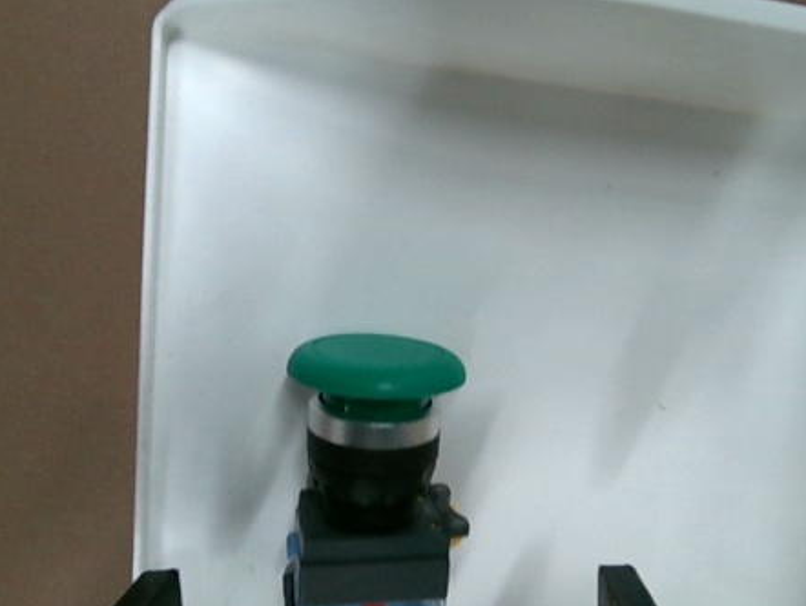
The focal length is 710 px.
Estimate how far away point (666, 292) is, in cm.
19.1
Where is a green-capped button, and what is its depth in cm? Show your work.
Pixel: (382, 369)
Endpoints: (289, 364), (464, 372)
Size in pixels = √((464 - 289)² + (372 - 364)²) = 175 px
Actual size ≈ 3.8 cm
Depth = focal length · actual size / size in pixels = 710 · 3.8 / 175 = 15.4 cm
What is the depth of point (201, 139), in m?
0.15
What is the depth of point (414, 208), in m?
0.17
